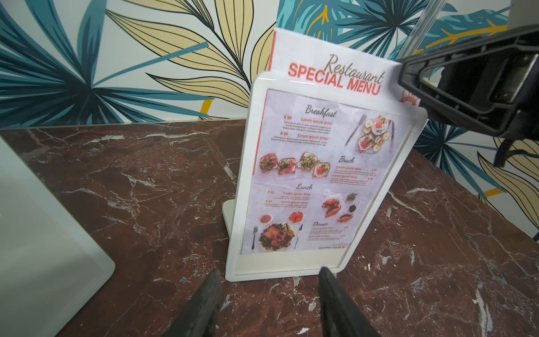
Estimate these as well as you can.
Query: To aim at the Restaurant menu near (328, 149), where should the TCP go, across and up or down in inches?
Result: right: 2.1 / up: 1.0
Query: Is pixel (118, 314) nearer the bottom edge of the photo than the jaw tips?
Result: yes
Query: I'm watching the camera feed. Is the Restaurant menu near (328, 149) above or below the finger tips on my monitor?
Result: above
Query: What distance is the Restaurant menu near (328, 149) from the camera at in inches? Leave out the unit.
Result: 6.6
